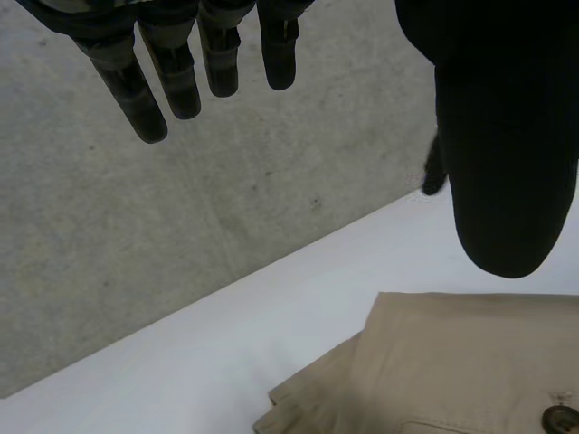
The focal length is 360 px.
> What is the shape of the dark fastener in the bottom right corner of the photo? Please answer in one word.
Round
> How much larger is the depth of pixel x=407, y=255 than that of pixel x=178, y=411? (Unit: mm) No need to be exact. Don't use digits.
One hundred forty-seven millimetres.
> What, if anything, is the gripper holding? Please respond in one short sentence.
The gripper does not appear to be holding anything.
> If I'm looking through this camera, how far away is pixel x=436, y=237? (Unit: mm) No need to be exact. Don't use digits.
Five hundred fifteen millimetres.
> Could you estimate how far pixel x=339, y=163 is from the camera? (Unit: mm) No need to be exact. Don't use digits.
Seven hundred sixty-five millimetres.
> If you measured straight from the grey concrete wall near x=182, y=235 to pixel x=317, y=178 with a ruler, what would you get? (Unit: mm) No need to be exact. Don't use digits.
Two hundred ninety-five millimetres.
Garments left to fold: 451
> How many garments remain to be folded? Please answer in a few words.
451 garments
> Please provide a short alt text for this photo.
Black gripper above beige fabric
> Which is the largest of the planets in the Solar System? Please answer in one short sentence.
Jupiter is the largest planet in the Solar System.
